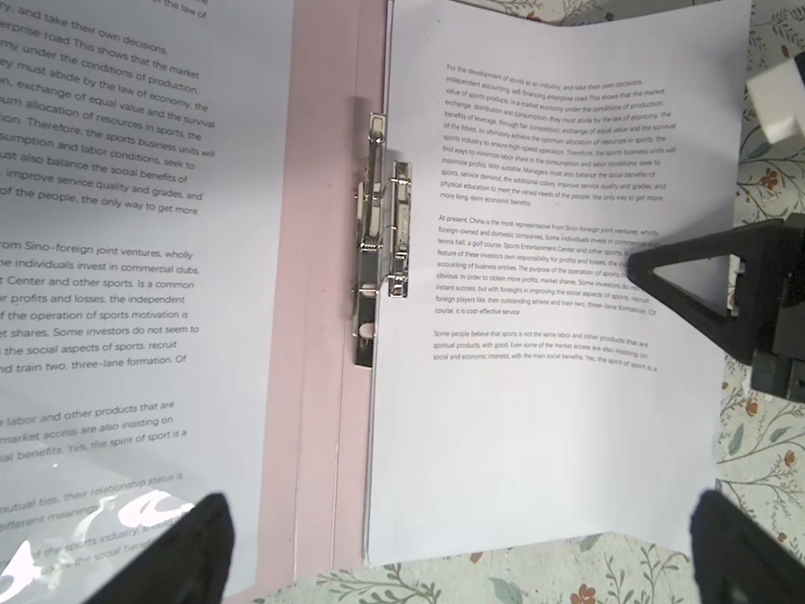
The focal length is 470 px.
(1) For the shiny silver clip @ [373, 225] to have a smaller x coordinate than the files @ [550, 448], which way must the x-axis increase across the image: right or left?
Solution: right
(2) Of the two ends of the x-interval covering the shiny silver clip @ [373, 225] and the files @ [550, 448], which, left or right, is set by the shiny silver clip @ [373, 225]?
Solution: left
